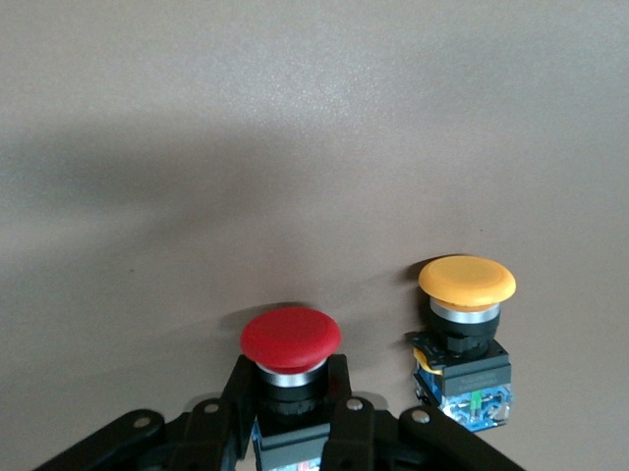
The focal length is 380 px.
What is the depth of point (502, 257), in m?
0.19
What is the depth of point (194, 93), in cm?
14.1
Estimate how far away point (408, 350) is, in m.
0.19
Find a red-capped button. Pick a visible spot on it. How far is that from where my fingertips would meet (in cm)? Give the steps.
Where the fingertips would meet: pixel (291, 375), depth ≈ 16.4 cm
Red-capped button: pixel (289, 340), depth ≈ 14.0 cm
Ahead = object depth − fingertip depth = 14.0 − 16.4 = -2.4 cm
Right of the fingertips ≈ 0.1 cm
Down from the fingertips ≈ -2.1 cm
Distance = √(ahead² + right² + down²) = √((-2.4)² + 0.1² + (-2.1)²) = 3.2 cm
